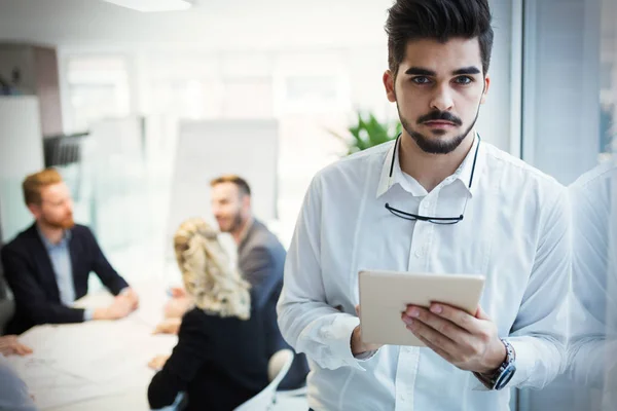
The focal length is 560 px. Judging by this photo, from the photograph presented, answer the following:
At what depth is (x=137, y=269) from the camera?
2551 millimetres

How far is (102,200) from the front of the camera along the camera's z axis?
8.27 ft

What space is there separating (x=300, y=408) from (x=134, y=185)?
1.28 meters

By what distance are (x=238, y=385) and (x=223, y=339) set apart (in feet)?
0.74

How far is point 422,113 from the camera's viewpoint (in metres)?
1.23

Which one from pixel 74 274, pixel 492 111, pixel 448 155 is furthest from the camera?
pixel 74 274

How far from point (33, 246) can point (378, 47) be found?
168cm

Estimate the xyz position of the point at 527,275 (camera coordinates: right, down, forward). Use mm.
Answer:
(486, 157, 1249)

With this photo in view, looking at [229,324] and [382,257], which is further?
[229,324]

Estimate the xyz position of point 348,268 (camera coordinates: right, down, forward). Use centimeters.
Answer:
(10, 15, 135)

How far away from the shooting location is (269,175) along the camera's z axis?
2535 millimetres

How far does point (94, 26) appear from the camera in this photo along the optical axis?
2.41 metres

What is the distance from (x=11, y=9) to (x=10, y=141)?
540mm

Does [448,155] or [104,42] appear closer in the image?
[448,155]

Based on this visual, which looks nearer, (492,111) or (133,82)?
(492,111)

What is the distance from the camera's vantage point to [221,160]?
2.55 meters

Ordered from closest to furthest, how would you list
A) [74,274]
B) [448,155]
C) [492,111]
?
[448,155] → [492,111] → [74,274]

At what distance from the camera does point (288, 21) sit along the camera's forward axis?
2432 mm

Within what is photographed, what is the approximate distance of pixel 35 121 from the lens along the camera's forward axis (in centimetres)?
240

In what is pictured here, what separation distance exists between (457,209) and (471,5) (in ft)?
1.48

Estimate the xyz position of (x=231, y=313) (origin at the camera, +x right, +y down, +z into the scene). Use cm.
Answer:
(-34, 48, 251)

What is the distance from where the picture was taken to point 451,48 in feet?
3.97

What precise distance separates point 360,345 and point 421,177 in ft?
1.39
